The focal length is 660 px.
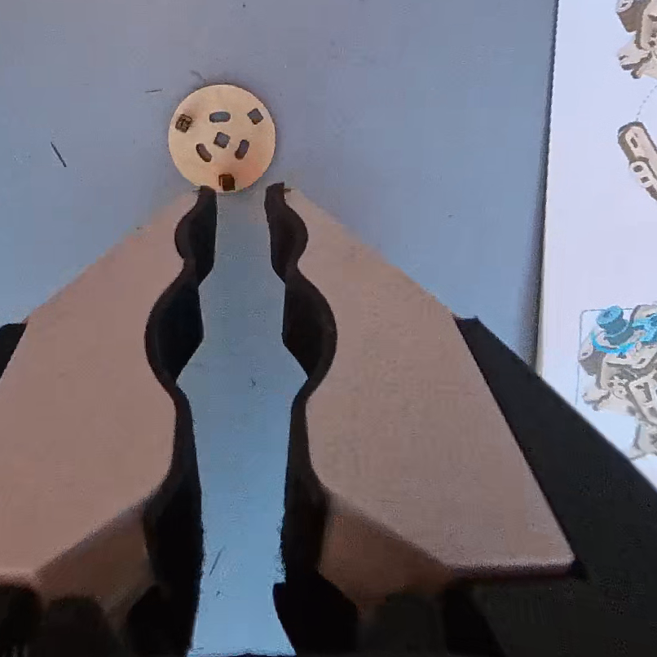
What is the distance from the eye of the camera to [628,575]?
7.1cm

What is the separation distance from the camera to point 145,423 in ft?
0.260

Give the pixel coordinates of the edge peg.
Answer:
(227,181)

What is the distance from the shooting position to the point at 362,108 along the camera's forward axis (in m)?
0.155

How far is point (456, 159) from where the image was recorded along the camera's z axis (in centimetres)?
16.3

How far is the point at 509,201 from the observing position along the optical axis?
168mm
